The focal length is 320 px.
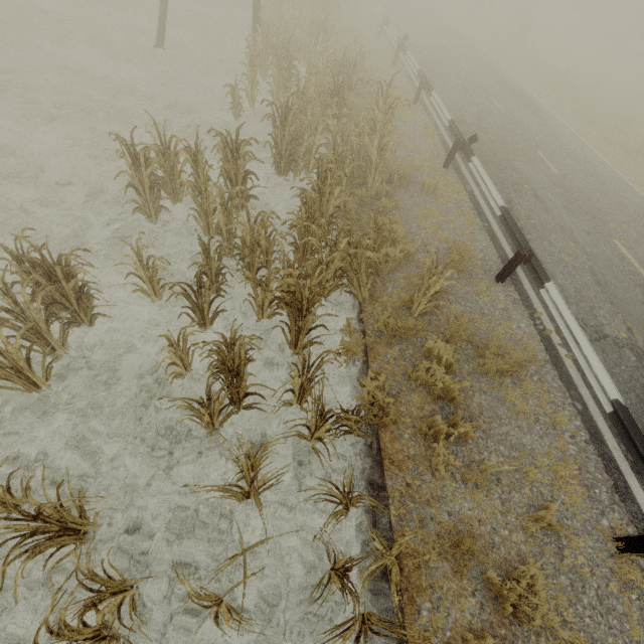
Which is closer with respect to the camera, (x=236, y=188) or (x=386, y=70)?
(x=236, y=188)

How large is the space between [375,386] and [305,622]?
3.09 meters

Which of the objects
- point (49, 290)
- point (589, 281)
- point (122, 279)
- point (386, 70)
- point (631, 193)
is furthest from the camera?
point (386, 70)

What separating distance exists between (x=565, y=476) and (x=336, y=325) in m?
4.29

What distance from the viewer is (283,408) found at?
17.0ft

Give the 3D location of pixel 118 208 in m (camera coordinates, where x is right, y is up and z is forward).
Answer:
(-4.55, 2.53, 7.19)

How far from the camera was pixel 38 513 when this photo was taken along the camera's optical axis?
2.77 m

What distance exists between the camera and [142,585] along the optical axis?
12.1ft

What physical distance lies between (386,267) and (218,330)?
3.75 meters

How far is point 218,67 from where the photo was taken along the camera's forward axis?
12891 mm

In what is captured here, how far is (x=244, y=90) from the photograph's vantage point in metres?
10.7

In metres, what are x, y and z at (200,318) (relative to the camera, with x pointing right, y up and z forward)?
(-2.00, 0.06, 5.32)

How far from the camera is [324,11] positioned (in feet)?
50.4

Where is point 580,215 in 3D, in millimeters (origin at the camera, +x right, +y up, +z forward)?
(7615, 3132, 9500)

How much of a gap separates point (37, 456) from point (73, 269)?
2540 mm

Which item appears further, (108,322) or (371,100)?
(371,100)

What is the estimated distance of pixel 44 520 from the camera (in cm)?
293

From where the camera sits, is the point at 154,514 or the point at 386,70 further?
the point at 386,70

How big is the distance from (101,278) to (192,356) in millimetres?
2779

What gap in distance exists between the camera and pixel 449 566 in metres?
3.94

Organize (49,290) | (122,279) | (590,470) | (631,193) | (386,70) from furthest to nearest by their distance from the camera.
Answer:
(386,70)
(631,193)
(122,279)
(590,470)
(49,290)

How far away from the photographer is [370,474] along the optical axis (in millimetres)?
4660

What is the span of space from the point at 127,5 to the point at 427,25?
19221 mm
